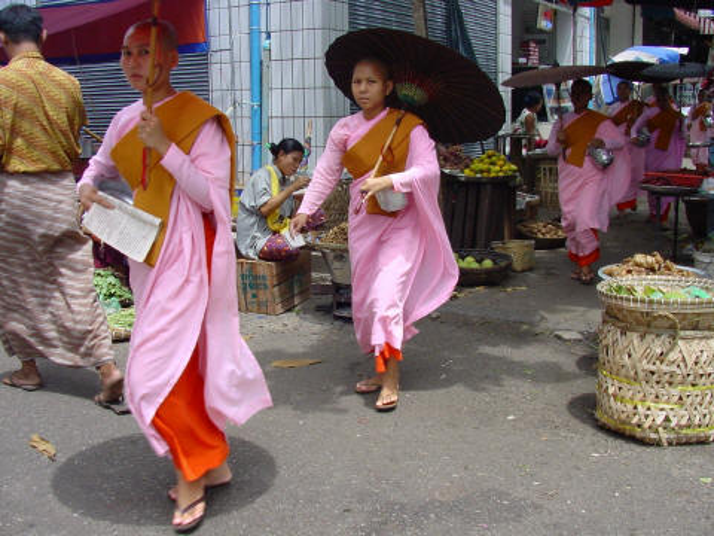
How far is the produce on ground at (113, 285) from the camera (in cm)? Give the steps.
Edge pixels: (96, 289), (130, 289)
Real size: about 28.2 cm
Size in the image = 130 - 96 = 34 px
Focal length: about 780 px
Distance = focal length * real size / size in the image = 780 * 28.2 / 34 = 646.9 cm
